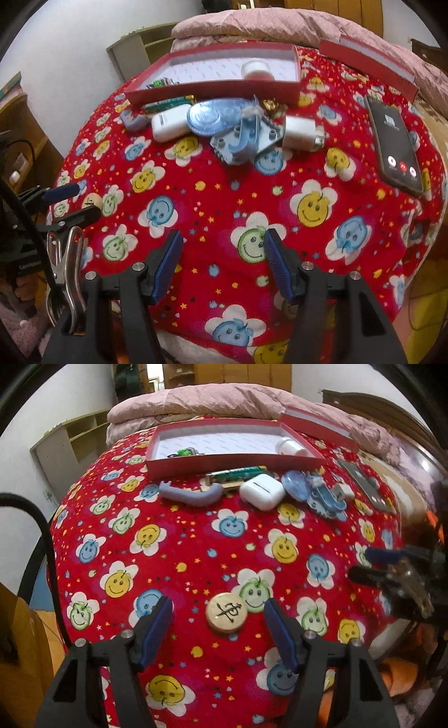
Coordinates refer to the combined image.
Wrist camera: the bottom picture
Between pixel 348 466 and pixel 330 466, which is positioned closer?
pixel 330 466

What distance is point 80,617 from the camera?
115 mm

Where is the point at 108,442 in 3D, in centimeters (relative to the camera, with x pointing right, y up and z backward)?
(-55.0, 56.7, -59.6)

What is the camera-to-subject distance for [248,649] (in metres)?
0.11

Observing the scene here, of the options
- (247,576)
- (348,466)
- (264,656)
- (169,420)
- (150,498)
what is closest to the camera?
(264,656)

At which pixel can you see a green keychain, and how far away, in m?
[184,452], 0.216 m

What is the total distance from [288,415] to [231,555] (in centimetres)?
52.6

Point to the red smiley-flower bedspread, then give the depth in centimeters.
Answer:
(196, 543), 16.3 centimeters

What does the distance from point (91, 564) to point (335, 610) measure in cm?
24.7

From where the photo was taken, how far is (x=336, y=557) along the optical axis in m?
0.16

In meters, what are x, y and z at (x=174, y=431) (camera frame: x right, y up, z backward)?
(-0.089, 0.260, -0.284)

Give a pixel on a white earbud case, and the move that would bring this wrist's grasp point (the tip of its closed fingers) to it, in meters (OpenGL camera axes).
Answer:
[262, 491], offset (0.048, 0.102, -0.039)

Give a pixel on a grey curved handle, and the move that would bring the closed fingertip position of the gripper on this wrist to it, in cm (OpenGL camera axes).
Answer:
(190, 496), offset (-2.8, 9.8, -4.4)

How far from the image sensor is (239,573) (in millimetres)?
147

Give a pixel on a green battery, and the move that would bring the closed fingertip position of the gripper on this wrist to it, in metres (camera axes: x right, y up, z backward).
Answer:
(238,473), offset (0.026, 0.134, -0.060)

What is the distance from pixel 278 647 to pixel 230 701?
0.06 meters

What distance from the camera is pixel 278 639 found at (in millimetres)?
87

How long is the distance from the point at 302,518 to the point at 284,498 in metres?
0.04

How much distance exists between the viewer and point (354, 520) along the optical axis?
18.7 cm

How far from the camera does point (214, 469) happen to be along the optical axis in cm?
21.7

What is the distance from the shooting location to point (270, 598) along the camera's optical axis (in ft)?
0.36

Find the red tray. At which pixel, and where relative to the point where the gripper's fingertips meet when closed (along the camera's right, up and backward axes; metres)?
[224,460], offset (0.010, 0.161, -0.074)

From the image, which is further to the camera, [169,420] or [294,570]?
[169,420]
